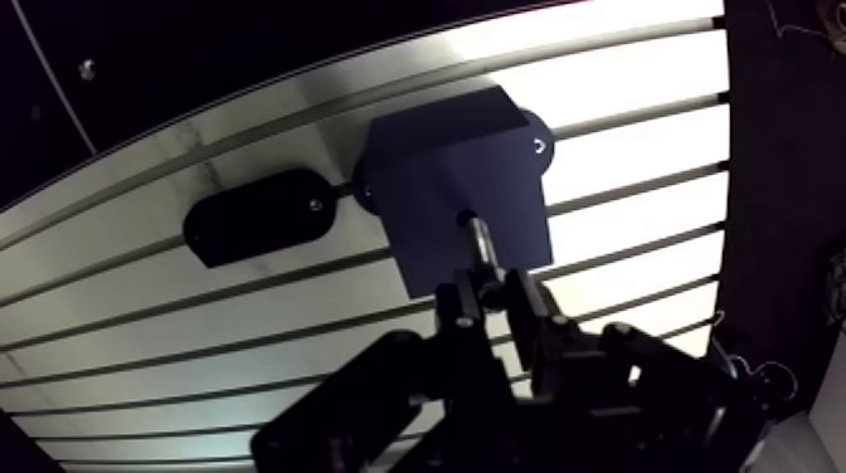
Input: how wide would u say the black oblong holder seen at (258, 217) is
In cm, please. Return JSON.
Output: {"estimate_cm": 4.4}
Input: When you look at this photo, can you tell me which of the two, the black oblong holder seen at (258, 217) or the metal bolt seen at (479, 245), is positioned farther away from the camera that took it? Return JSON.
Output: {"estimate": "black oblong holder"}
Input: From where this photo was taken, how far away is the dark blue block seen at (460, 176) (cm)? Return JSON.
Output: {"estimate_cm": 20.7}
